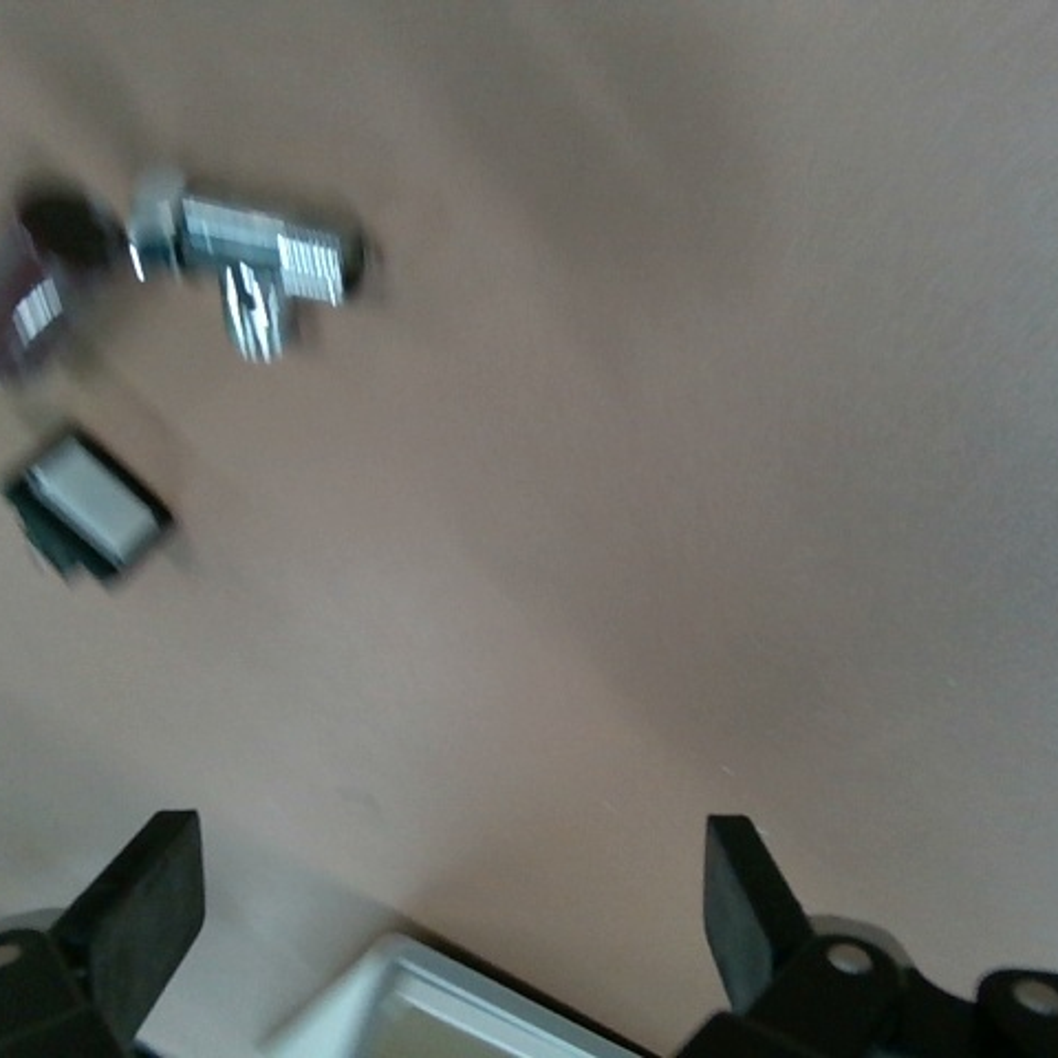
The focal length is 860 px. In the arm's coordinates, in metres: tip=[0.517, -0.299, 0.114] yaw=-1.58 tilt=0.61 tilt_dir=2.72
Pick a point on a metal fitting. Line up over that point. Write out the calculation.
Metal fitting: pixel (245, 252)
Spot straight below the gripper: (582, 508)
Gap right in the image ≈ -0.088 m
Gap up in the image ≈ 0.076 m
Image right, in the arm's axes = (cos(yaw), sin(yaw)) = (cos(-1.58), sin(-1.58)) = (-0.009, -1.000)
Image up, in the arm's axes = (-sin(yaw), cos(yaw)) = (1.000, -0.009)
Move = gap right × image right + gap up × image up = -0.088 × (-0.009, -1.000) + 0.076 × (1.000, -0.009) = (0.077, 0.087) m
Goal = tip + move = (0.517, -0.299) + (0.077, 0.087) = (0.594, -0.212) m
Length of the move = √(0.077² + 0.087²) = 0.116 m
Lined up before moving (within 0.02 m)? 0.116 ≥ 0.02, so no
